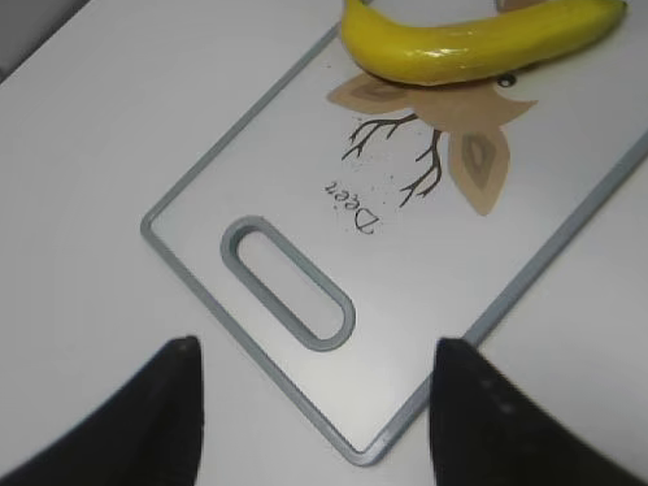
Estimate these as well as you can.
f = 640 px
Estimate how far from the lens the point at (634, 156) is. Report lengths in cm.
38.6 centimetres
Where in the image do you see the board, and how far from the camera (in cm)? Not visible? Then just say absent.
(534, 250), 38.0 centimetres
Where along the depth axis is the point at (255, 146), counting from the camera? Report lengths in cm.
44.8 centimetres
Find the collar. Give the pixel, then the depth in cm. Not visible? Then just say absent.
absent
